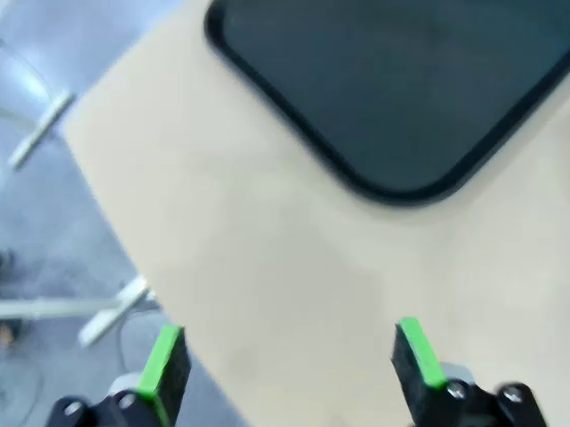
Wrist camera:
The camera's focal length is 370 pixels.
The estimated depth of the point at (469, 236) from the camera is 23.2 centimetres.
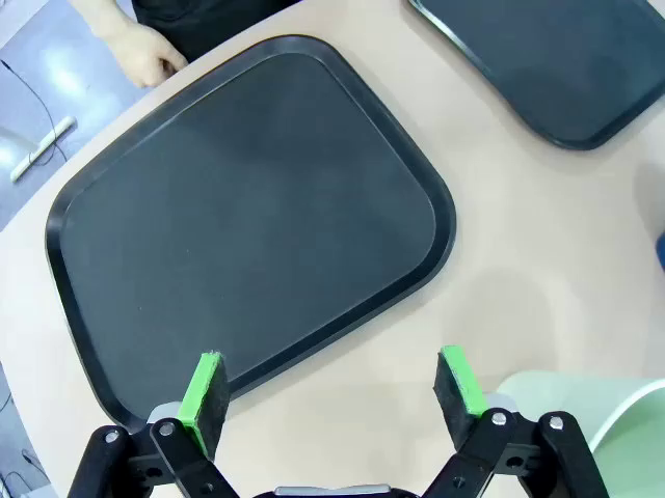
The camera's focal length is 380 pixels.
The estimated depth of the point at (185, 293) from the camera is 29.4 centimetres.
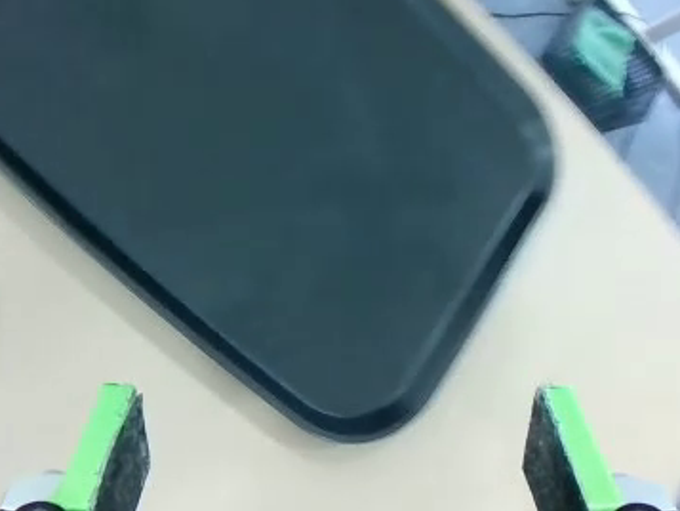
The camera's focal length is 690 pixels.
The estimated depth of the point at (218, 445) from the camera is 35.3 centimetres.
